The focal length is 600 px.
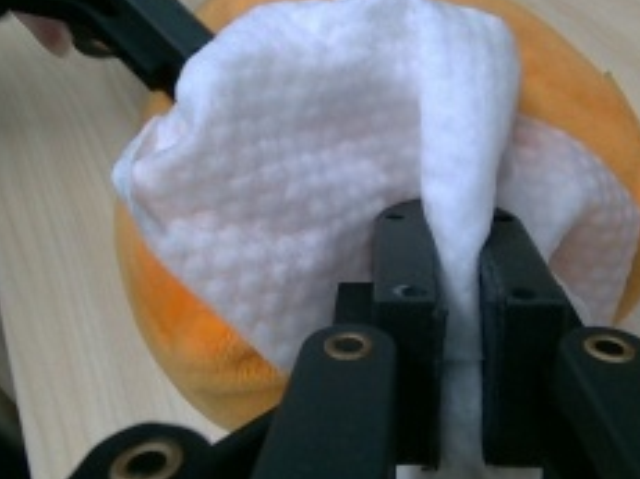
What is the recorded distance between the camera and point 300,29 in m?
0.096

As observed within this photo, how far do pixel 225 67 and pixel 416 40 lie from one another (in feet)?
0.106

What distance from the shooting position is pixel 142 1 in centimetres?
13.6

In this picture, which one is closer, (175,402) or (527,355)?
(527,355)

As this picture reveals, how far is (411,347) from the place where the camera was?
7.4 centimetres

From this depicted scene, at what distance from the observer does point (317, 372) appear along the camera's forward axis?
6.5 centimetres

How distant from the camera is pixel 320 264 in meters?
0.097

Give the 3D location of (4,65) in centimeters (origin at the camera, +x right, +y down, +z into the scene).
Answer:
(-18.8, -10.5, 37.4)

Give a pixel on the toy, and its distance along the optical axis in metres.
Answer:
(605, 103), 0.118 metres

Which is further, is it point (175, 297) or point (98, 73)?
point (98, 73)

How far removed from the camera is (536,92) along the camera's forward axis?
4.45 inches

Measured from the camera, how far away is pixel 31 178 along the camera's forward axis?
29.4 centimetres

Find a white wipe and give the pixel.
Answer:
(336, 134)

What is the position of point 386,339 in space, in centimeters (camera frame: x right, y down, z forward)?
(0.8, 1.1, 6.9)

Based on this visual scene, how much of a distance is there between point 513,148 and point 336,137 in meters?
0.033

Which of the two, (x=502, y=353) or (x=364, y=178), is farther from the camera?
(x=364, y=178)

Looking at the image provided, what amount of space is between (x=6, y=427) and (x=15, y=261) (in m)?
0.105

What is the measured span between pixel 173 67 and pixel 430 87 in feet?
0.230

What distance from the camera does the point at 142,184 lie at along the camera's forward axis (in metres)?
0.094
